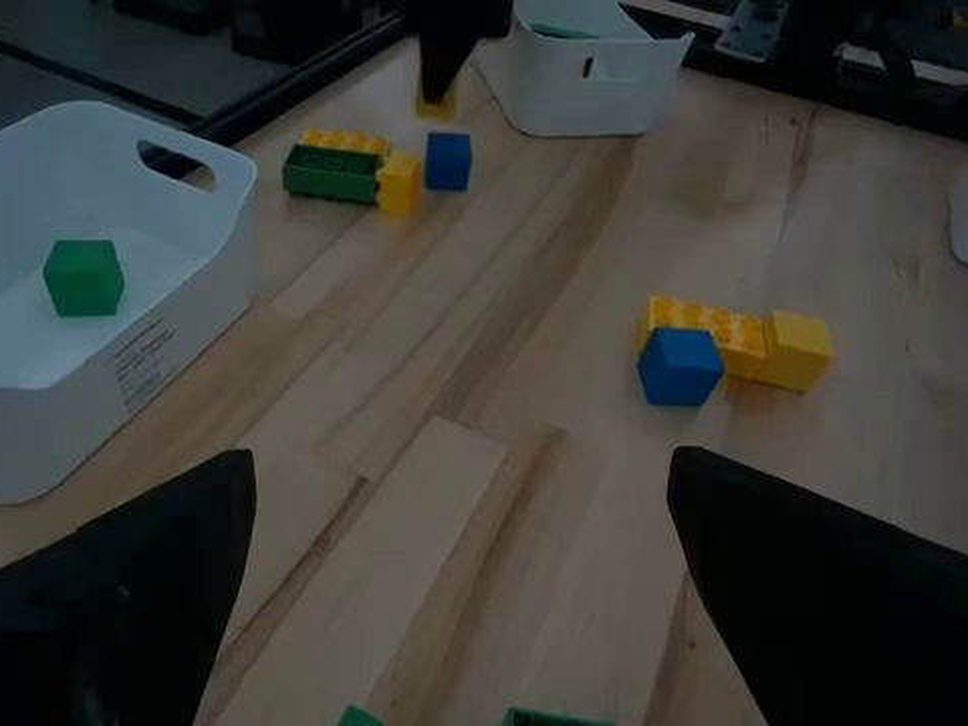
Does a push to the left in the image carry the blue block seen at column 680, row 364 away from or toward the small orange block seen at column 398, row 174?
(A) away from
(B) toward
B
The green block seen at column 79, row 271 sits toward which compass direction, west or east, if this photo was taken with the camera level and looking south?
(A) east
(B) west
A
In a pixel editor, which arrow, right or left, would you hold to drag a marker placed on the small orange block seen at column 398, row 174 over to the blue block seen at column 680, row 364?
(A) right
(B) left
A
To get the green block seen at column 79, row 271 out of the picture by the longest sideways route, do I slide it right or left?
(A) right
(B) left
A
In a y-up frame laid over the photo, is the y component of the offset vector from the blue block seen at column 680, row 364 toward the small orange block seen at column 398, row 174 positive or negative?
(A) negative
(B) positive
B
